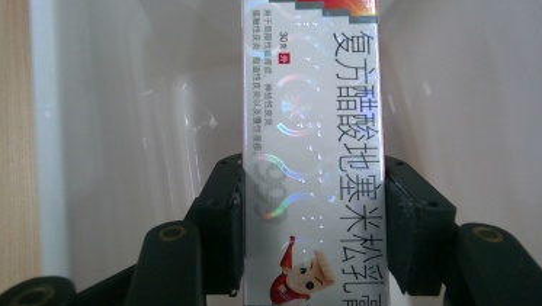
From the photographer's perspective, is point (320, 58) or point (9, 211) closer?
point (320, 58)

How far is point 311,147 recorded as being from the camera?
0.091 metres

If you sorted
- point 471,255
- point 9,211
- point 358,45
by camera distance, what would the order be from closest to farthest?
point 471,255 < point 358,45 < point 9,211

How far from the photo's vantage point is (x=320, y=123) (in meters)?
0.092

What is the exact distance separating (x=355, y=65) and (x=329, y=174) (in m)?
0.033

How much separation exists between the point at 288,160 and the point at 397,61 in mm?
166

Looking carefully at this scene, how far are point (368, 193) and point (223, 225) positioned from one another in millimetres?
41

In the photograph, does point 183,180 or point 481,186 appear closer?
point 481,186

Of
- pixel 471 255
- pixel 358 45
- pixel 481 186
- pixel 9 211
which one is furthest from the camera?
pixel 9 211

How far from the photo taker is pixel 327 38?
9.3 centimetres

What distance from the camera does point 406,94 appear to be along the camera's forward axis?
0.218 m

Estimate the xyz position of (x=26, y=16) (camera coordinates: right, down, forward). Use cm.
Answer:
(-17.6, -9.9, 23.6)

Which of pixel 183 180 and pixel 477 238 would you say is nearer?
pixel 477 238

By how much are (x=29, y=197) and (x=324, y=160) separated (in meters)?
0.211

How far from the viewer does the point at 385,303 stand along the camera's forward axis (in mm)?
81

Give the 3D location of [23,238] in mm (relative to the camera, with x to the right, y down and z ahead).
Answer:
(-157, 55, 204)

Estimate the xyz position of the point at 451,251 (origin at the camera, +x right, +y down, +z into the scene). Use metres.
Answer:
(0.041, 0.022, 0.069)

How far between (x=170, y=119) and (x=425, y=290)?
0.191 metres

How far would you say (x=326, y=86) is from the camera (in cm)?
9.3

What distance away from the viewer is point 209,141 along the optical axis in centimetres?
22.0

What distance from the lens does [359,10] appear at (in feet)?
0.304

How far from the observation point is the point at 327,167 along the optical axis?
90 mm

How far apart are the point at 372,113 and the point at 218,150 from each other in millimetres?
144
